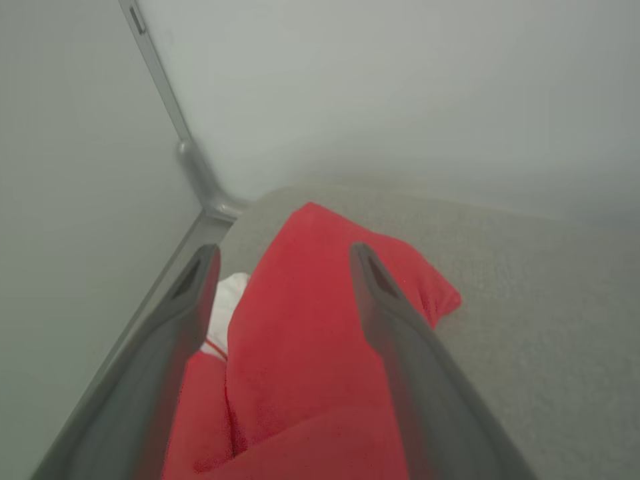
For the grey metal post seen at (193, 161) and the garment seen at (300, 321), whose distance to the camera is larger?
grey metal post

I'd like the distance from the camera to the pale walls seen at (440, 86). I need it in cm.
41.1

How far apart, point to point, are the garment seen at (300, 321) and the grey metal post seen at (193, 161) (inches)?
19.5

